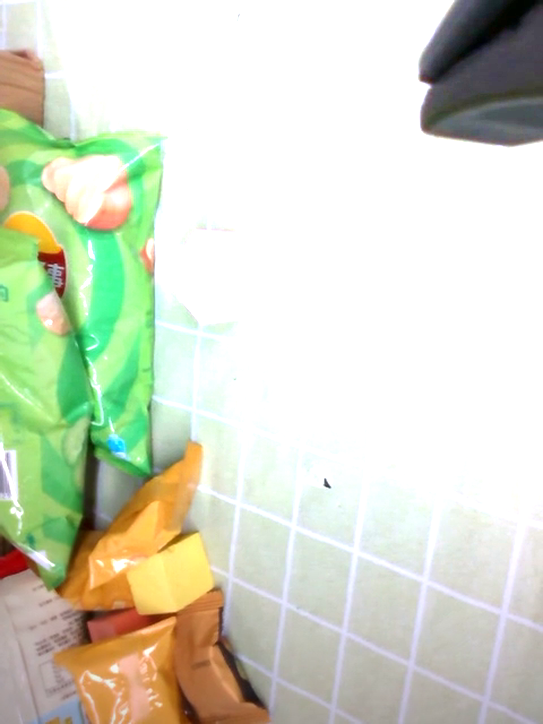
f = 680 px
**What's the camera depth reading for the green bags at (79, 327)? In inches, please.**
14.9 in

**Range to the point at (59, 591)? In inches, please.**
15.4 in

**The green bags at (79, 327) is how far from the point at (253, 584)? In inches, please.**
7.1 in

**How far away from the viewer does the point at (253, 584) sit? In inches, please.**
16.0 in

